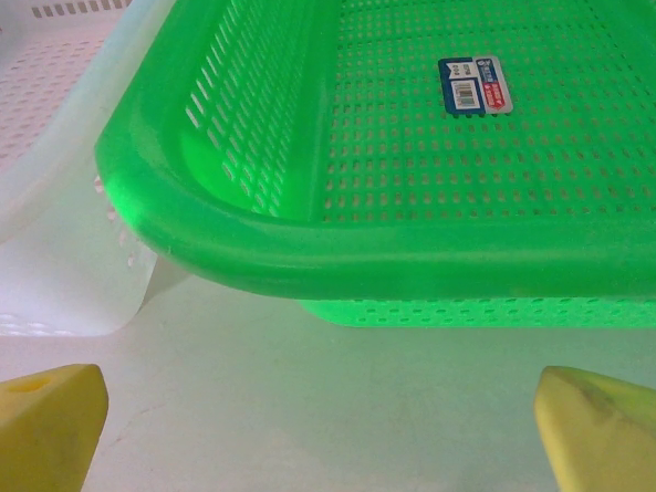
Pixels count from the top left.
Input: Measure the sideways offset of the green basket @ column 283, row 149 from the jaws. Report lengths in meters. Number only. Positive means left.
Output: +0.017
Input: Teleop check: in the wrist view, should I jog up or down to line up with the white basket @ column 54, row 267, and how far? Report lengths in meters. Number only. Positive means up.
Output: +0.009
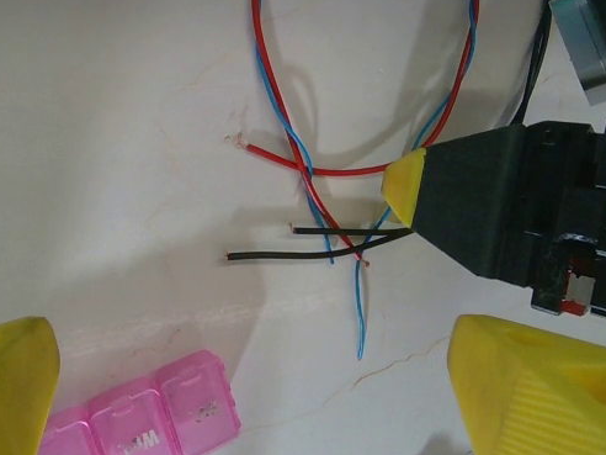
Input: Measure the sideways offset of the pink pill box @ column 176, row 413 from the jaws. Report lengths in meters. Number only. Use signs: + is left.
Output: +0.030
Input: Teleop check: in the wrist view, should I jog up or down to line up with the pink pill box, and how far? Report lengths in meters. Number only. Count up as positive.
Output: -0.110
